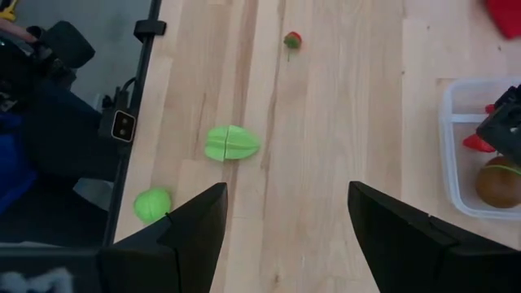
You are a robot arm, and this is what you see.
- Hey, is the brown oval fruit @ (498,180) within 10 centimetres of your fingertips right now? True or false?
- false
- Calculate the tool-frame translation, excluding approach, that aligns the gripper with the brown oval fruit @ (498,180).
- right by 27.2 centimetres, then down by 8.8 centimetres
